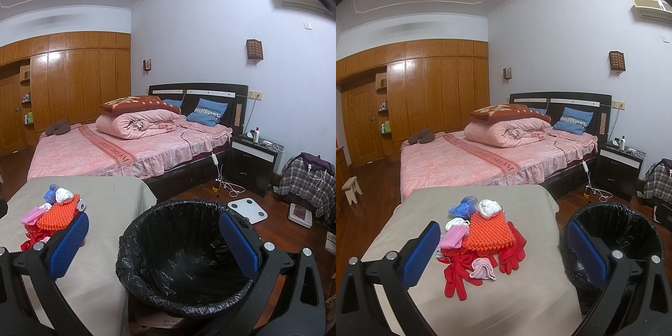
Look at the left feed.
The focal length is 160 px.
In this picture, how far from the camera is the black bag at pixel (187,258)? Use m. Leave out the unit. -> 0.444
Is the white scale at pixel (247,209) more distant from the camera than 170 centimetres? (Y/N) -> N
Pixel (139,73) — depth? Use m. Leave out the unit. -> 2.939
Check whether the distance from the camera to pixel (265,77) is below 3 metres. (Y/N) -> Y
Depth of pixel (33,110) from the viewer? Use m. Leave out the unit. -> 2.123
